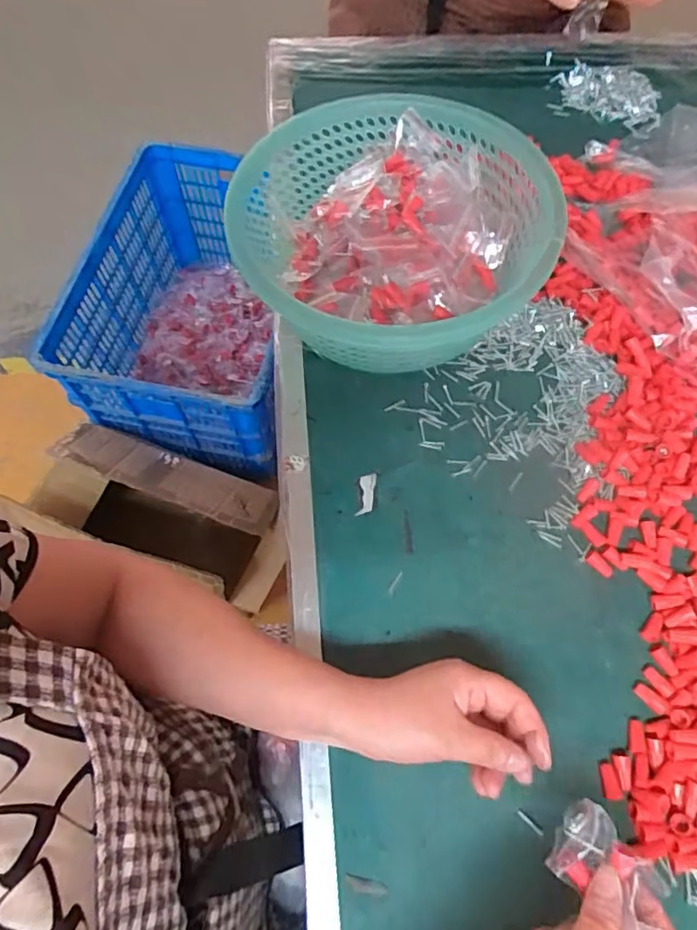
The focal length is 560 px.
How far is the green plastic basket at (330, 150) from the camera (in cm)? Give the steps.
Opposite edges: (224, 232), (567, 232)
Real size ≈ 30.8 cm
Apparent size = 567 - 224 = 343 px
Distance from the camera = focal length × real size / apparent size = 560 × 30.8 / 343 = 50.3 cm
